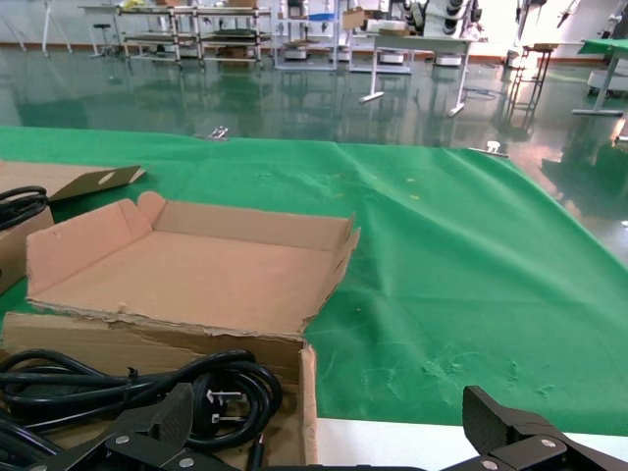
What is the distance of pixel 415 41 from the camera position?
90.46 inches

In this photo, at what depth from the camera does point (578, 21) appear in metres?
3.271

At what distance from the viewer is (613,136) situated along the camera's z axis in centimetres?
238.6

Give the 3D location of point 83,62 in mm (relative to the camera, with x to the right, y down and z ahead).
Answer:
(-2254, -1697, 3695)

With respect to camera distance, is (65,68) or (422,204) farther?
(65,68)

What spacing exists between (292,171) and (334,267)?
0.902ft

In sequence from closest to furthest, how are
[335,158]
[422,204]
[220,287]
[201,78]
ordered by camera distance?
1. [220,287]
2. [422,204]
3. [335,158]
4. [201,78]

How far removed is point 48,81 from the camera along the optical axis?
321.6 centimetres

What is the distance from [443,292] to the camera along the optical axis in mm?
368

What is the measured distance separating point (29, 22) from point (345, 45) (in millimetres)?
3190

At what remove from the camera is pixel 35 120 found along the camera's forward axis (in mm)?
2546

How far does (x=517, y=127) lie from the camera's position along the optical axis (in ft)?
8.269

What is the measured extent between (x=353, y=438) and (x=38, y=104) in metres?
3.453

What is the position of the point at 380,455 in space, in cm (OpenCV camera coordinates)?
(4.0, 13.7, 23.9)

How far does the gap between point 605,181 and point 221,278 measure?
7.299 ft

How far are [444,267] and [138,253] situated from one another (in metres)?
0.315

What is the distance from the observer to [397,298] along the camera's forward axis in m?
0.361

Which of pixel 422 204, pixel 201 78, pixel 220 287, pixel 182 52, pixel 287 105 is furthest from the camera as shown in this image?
pixel 182 52

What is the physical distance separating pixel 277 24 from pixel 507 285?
361.1 cm

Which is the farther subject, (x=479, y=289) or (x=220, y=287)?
(x=479, y=289)

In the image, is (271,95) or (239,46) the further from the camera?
(239,46)

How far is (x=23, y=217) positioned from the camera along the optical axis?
1.161 feet

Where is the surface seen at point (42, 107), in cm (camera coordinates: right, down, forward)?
(-196.6, -93.2, 273.6)
